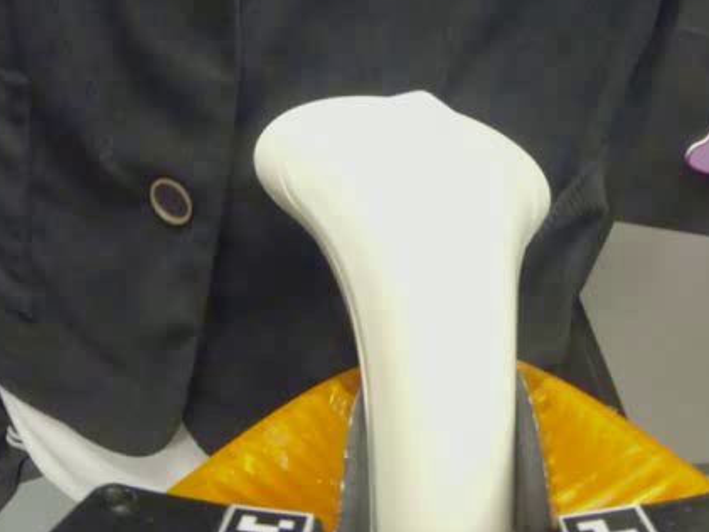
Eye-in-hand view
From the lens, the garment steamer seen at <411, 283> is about thirteen centimetres away.
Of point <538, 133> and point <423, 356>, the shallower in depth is point <423, 356>.
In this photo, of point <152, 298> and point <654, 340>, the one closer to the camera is point <152, 298>.
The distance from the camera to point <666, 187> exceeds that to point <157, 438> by forty-five centimetres.
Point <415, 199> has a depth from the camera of fourteen centimetres.
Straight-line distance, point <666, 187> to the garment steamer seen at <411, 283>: eighty centimetres.
